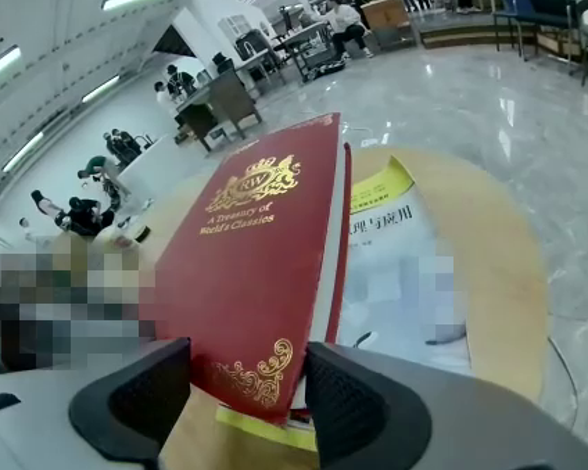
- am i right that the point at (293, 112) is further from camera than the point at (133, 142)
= no
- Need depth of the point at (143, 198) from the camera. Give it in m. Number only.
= 2.70
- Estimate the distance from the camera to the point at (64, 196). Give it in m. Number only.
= 3.09
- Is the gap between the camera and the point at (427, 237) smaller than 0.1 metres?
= no
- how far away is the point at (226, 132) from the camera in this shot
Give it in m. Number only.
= 2.89
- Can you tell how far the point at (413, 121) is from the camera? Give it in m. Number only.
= 1.16
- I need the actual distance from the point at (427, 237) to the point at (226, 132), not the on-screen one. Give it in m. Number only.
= 3.32
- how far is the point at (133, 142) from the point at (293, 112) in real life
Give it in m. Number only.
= 4.19
